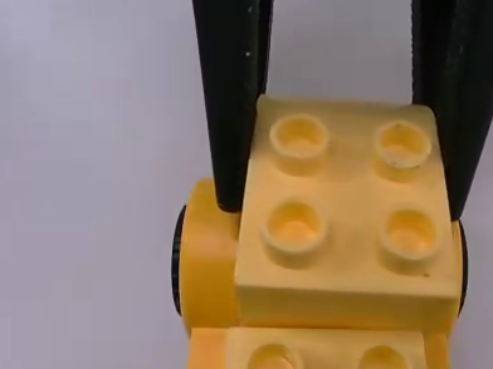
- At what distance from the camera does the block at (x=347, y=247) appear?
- I'd estimate 73 mm.
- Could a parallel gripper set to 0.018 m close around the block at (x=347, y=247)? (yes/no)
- no
